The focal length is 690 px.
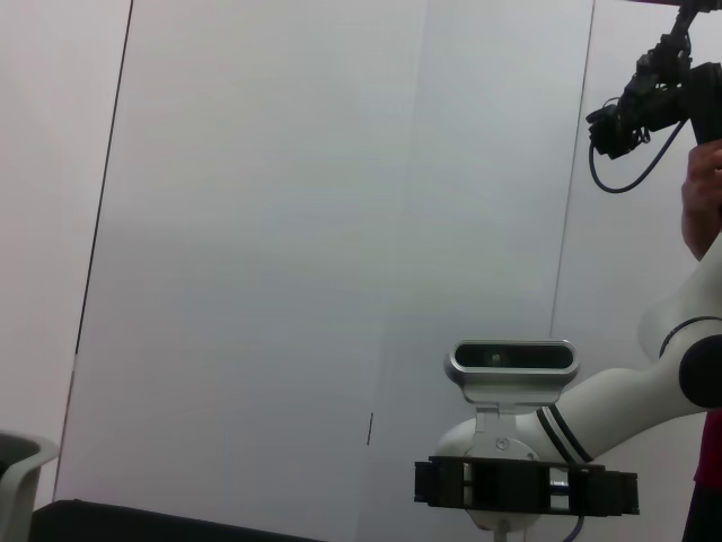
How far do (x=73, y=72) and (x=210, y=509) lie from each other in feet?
1.805

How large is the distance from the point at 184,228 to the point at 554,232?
0.713 metres

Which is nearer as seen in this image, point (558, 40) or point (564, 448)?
point (564, 448)

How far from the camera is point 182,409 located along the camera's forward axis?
874mm

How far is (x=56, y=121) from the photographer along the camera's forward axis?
0.763 meters

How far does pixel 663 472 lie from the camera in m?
1.045

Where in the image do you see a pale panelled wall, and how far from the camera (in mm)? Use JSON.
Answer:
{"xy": [283, 250], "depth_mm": 897}

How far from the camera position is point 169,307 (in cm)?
87.5

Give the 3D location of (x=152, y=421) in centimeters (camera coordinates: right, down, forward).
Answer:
(-25.2, 18.6, 87.0)

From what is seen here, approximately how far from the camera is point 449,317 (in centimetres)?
123.4

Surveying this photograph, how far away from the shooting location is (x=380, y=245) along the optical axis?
0.914 meters

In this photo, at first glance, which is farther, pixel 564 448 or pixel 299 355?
pixel 299 355

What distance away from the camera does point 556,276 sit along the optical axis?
1280 millimetres

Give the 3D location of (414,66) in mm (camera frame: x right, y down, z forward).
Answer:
(82, -280, 927)

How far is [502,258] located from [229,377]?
1.961ft

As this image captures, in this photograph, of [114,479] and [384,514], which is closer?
[114,479]

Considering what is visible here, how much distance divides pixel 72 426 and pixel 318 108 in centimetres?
50.9

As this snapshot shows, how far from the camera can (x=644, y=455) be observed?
1.041m
